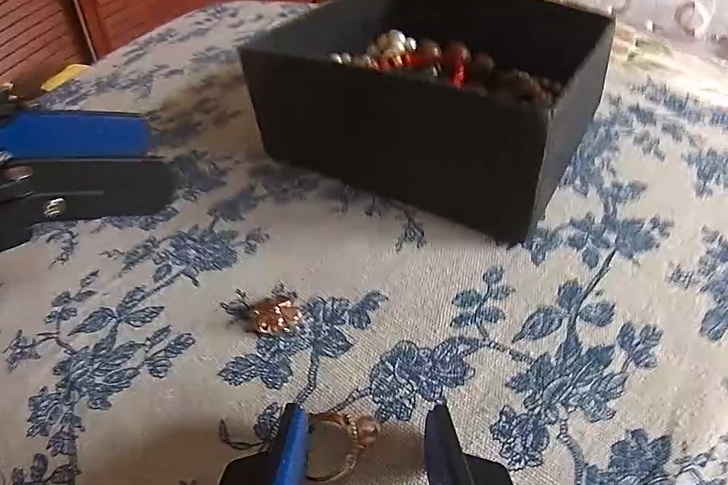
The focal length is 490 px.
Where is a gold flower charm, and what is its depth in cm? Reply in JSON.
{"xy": [279, 314], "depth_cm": 15.6}
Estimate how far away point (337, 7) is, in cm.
20.7
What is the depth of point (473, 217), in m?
0.17
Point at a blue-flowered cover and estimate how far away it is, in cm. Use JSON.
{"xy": [722, 347], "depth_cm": 13.5}
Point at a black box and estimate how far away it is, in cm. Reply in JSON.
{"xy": [485, 161], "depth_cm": 15.0}
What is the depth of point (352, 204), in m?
0.19
